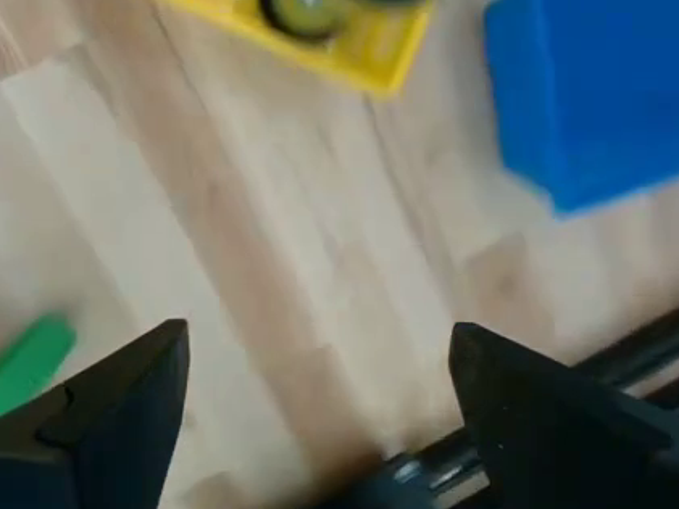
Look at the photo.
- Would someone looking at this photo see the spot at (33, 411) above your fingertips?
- no
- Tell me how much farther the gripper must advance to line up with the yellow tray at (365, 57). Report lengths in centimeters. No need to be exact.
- approx. 16cm
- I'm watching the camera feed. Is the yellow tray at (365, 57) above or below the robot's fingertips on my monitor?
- above
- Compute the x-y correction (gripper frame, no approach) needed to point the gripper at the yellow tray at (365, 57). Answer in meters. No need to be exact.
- right: 0.03m / up: 0.06m
